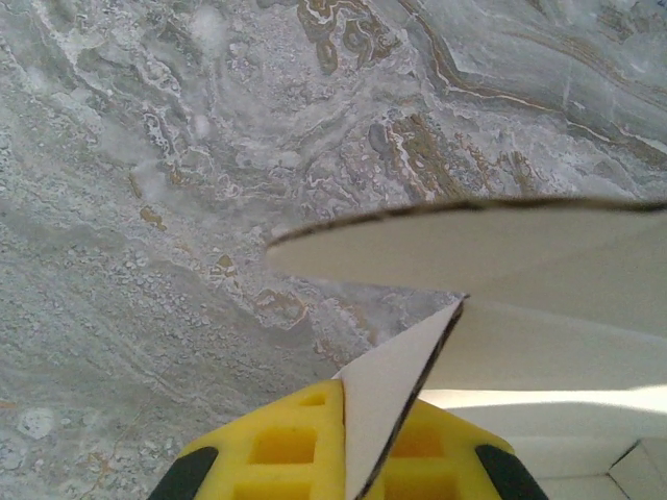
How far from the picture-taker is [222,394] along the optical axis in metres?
0.162

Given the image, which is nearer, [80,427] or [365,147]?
[80,427]

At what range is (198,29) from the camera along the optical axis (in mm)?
182

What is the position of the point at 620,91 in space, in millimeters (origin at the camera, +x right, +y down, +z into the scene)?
(190, -107, 272)

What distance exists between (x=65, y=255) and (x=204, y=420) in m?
0.082

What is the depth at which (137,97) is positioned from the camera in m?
0.169

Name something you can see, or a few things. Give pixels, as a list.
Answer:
- curved panel (490, 245)

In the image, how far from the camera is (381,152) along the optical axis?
8.02 inches

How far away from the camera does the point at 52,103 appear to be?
0.519ft

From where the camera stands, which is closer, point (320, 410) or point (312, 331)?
point (320, 410)

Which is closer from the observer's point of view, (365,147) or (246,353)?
(246,353)

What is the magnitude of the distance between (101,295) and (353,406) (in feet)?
0.402

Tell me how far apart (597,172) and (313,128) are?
0.184m

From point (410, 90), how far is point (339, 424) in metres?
0.189

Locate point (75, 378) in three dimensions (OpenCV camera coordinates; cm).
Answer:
(-9.6, 4.7, 14.7)

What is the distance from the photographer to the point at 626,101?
0.272 m

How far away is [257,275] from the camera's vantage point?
0.572ft

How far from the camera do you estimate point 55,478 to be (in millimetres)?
141
